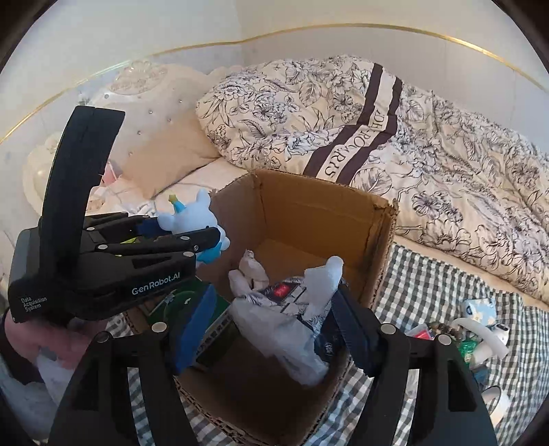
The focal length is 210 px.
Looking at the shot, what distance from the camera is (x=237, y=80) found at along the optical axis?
0.66 meters

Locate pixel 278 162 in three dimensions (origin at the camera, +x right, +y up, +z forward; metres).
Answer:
(0.010, 0.175, 0.530)

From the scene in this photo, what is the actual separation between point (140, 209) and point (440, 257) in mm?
748

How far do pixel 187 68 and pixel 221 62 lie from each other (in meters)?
0.30

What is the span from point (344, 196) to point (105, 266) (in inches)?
10.22

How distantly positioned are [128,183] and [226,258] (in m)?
0.69

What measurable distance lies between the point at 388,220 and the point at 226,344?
0.26 m

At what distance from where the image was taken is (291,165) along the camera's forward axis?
1.654ft

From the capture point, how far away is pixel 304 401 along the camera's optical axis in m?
0.19

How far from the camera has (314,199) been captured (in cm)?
29.4

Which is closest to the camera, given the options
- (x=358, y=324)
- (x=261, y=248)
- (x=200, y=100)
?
(x=358, y=324)

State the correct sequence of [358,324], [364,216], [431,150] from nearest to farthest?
[358,324]
[364,216]
[431,150]

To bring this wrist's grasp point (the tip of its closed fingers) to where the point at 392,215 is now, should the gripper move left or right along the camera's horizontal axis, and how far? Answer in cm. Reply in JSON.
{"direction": "right", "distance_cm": 13.4}

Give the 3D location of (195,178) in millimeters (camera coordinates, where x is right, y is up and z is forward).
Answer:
(-266, 176, 667)

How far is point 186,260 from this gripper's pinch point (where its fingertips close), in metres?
0.06

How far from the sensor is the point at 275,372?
228 millimetres

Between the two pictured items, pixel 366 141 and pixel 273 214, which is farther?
pixel 366 141

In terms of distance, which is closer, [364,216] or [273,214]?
[364,216]

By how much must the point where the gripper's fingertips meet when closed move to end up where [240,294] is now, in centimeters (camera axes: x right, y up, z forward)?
(-4.9, -5.4, 16.1)

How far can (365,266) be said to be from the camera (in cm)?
31.3

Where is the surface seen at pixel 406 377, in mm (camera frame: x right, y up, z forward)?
(45, -50, 49)

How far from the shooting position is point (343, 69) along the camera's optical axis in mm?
548

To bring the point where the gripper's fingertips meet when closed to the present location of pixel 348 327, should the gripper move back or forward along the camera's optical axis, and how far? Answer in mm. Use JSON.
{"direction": "back", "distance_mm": 40}

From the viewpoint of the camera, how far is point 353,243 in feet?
0.98

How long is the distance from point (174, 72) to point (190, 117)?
1.652 feet

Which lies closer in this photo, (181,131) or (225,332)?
(225,332)

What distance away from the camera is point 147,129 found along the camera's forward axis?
86.3 centimetres
